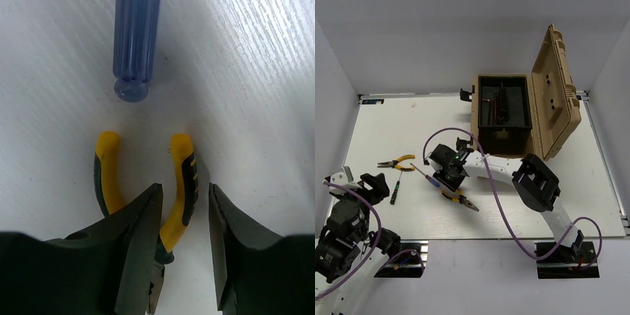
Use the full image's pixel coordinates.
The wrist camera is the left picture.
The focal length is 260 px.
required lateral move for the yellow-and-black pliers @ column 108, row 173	left
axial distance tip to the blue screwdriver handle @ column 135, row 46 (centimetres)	3
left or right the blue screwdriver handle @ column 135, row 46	left
